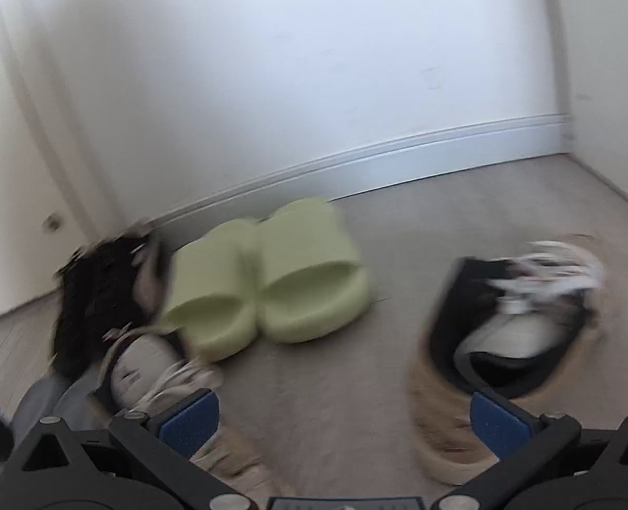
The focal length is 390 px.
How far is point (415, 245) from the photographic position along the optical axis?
15.56 inches

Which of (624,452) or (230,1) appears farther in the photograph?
(230,1)

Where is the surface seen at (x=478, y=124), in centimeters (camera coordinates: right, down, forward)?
(22.2, -18.5, 48.0)

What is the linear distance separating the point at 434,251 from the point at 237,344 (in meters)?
0.214

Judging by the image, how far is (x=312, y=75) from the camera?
0.450 m

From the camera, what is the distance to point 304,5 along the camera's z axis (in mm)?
402

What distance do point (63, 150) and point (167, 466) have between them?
1.781ft

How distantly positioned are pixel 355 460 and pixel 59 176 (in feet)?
1.742

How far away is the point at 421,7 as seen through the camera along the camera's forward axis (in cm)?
40.6

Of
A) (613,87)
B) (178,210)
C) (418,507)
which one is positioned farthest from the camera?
(178,210)

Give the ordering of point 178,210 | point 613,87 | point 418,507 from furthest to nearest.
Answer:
point 178,210
point 613,87
point 418,507

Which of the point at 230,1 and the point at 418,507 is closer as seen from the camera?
the point at 418,507

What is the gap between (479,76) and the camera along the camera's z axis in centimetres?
45.4

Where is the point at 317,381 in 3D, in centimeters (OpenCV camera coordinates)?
(0.2, 10.0, 29.7)

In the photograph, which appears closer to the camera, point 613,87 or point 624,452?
point 624,452

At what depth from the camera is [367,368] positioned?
29.4cm

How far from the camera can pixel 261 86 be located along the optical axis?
452 millimetres

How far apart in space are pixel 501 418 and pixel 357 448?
0.582 ft

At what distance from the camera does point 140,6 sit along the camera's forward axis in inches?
14.73

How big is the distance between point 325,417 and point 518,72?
0.504 metres

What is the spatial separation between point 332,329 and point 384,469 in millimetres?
136

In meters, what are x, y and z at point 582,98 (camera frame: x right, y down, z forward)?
(0.361, -0.228, 0.408)

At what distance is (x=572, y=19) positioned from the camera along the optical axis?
35.8cm
